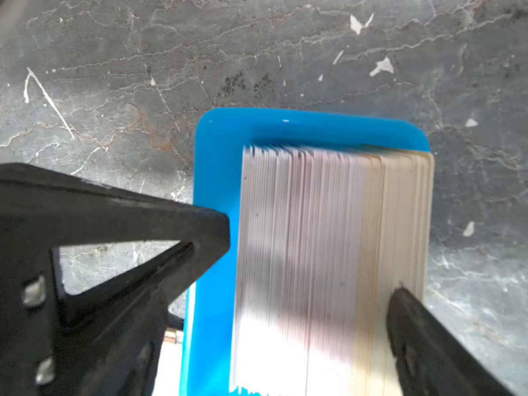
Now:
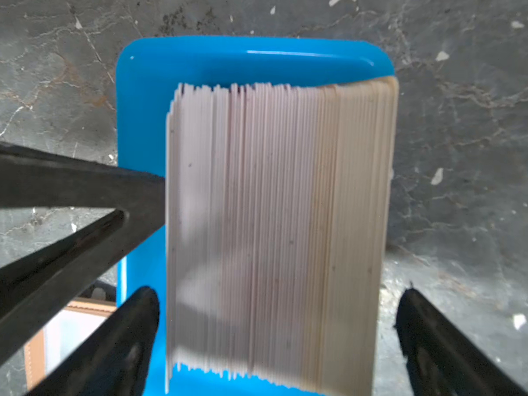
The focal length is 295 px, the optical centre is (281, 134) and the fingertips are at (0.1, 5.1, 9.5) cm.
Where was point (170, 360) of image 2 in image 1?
[233, 384]
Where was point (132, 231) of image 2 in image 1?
[201, 260]
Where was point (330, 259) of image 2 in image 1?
[376, 300]
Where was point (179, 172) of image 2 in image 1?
[248, 219]
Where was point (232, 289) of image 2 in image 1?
[290, 324]
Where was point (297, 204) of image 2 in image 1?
[347, 253]
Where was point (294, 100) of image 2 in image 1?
[346, 166]
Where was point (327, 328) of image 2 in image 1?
[372, 362]
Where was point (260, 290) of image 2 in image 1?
[315, 325]
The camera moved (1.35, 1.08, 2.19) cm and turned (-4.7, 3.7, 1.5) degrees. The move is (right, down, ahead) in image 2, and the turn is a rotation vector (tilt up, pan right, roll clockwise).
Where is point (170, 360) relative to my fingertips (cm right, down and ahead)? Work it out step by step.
Same point in image 1: (233, 384)
Lens distortion: small
With the camera's turn undone = (233, 384) rotated by (4.7, -3.7, -1.5) degrees = (223, 349)
Disparity in x = 223 - 170 = 53 px
Pixels from centre = 223 - 281 = -58 px
Depth = (focal length × move right - pixels from centre × move ahead) / disparity = (295 × 1.35 - (-58) × 2.19) / 53 = (398.25 - (-127.02)) / 53 = 525.27 / 53 = 9.9 cm
Right of the camera ≈ -3.7 cm
Down from the camera ≈ 7.1 cm
From the fingertips = (right, down, depth) - fingertips = (-3.7, 7.1, 9.9) - (0.1, 5.1, 9.5) = (-3.8, 2.0, 0.4) cm
If I closed now, would that point be between the fingertips? no
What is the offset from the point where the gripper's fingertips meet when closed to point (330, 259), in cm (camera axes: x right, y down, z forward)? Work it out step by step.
Same point in image 1: (376, 300)
Lens distortion: small
With the camera's turn undone = (376, 300) rotated by (4.7, -3.7, -1.5) degrees = (356, 265)
Disparity in x = 356 - 330 = 26 px
Pixels from centre = 356 - 281 = 75 px
Depth = (focal length × move right - pixels from centre × move ahead) / disparity = (295 × 1.35 - 75 × 2.19) / 26 = (398.25 - 164.25) / 26 = 234 / 26 = 9.0 cm
Right of the camera ≈ 1.5 cm
Down from the camera ≈ 3.6 cm
From the fingertips = (right, down, depth) - fingertips = (1.5, 3.6, 9.0) - (0.1, 5.1, 9.5) = (1.4, -1.5, -0.5) cm
If I closed now, would that point be between the fingertips? maybe
